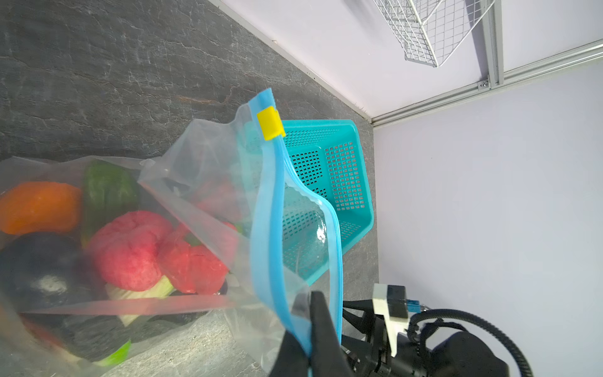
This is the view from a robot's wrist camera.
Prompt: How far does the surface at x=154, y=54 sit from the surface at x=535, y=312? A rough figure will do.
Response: 100cm

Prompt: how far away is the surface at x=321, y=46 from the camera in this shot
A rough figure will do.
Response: 54cm

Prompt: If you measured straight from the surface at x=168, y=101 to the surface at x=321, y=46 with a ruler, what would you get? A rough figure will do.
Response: 39cm

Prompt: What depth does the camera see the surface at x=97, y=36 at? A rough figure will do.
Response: 27cm

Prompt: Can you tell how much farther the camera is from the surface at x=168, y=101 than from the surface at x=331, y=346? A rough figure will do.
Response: 26cm

